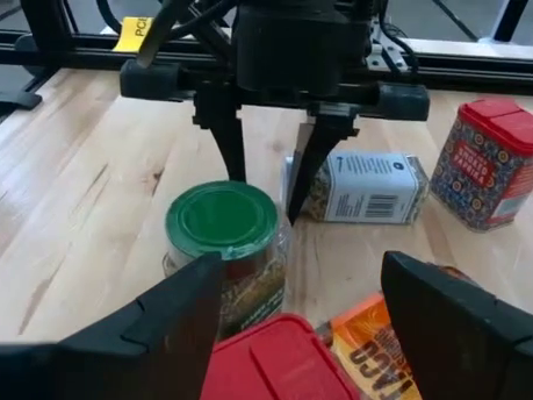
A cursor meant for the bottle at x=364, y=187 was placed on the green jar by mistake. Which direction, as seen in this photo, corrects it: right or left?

Right.

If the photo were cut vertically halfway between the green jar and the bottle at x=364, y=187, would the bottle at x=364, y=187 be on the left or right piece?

Right.

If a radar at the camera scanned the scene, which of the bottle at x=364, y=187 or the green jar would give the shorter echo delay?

The green jar.

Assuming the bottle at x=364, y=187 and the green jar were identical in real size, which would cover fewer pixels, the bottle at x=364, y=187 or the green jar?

The bottle.

